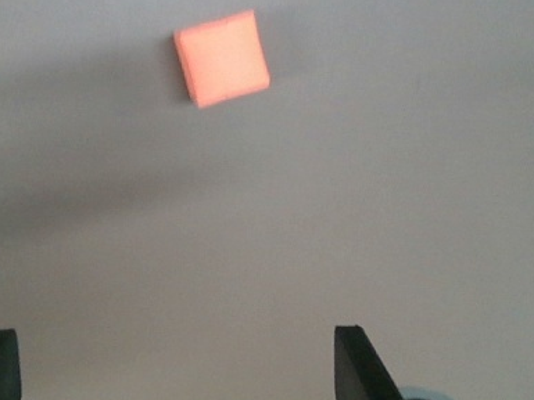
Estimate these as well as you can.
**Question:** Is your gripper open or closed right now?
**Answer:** My gripper is open, with its two fingers wide apart.

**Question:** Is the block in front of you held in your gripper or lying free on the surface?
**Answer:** Lying free on the surface

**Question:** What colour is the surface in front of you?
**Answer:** The surface is a plain grey.

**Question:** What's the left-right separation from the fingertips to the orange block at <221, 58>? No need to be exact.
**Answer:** Right: 2 centimetres.

